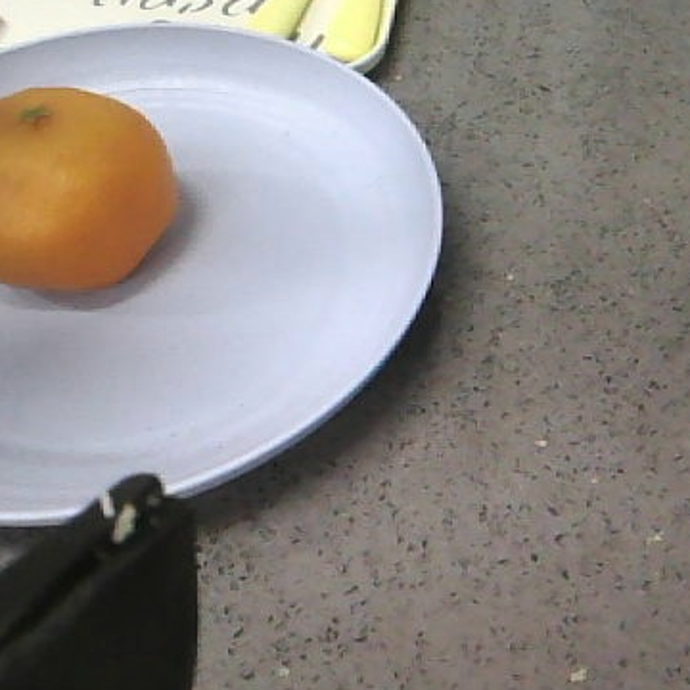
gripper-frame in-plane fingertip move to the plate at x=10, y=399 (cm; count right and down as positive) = -15.5, 7.7
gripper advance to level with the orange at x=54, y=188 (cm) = 18.9
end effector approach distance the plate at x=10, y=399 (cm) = 18.0
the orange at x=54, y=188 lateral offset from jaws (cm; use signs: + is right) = -13.4
